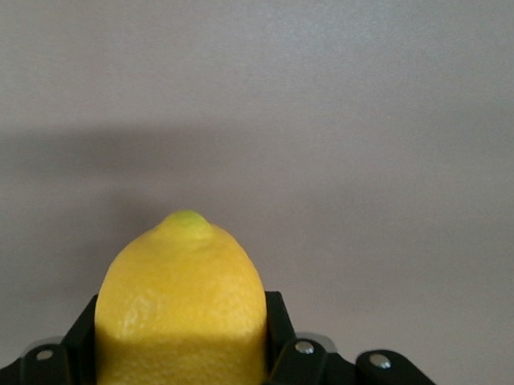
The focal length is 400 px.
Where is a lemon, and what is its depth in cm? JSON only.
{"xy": [181, 313], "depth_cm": 11.6}
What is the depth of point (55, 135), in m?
0.244
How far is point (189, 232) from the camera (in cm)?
13.4
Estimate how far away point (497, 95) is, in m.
0.236
